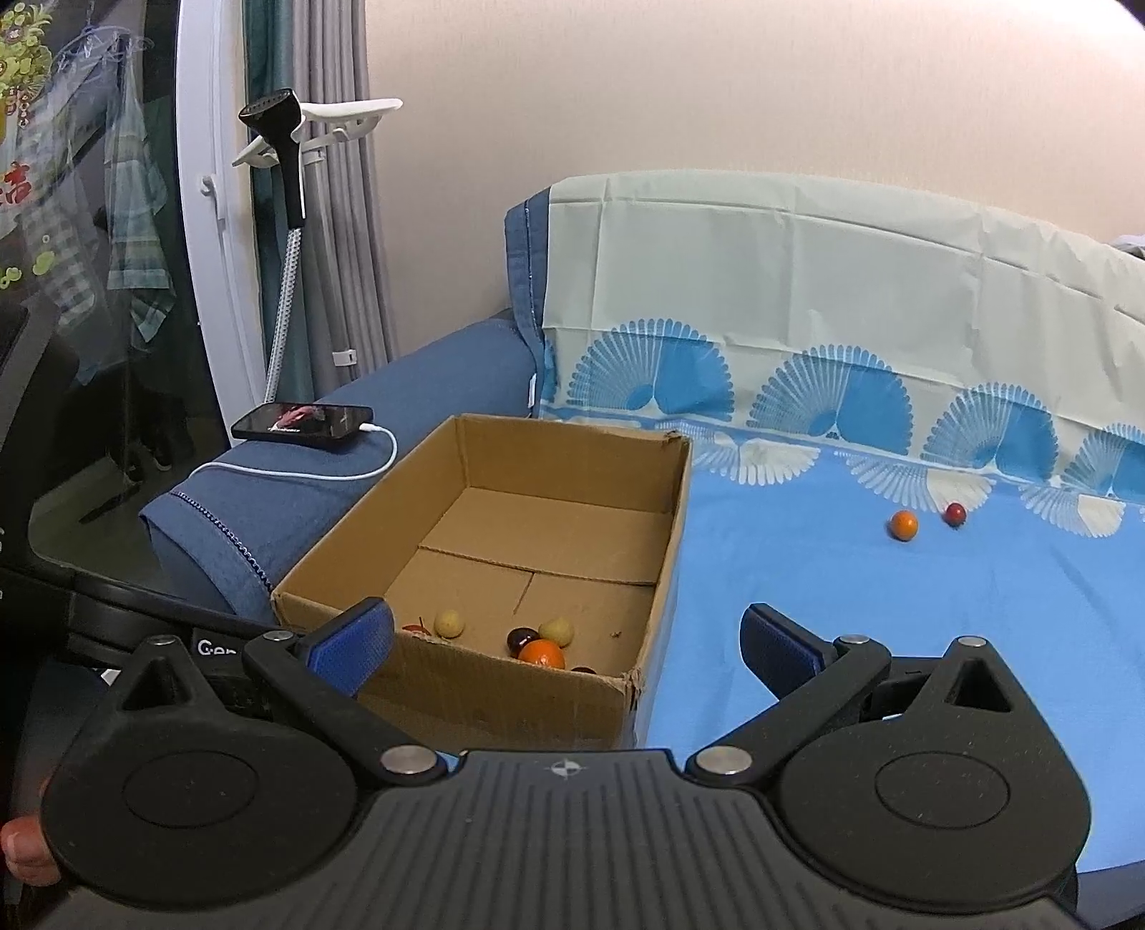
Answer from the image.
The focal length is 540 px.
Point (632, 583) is 3.1 centimeters above the bed.
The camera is 39.2 centimeters above the bed.
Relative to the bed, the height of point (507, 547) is 3.1 centimeters.
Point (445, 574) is 3.4 centimeters above the bed.
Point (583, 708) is 11.0 centimeters above the bed.
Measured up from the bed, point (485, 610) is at 3.1 centimeters.
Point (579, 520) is 2.8 centimeters above the bed.
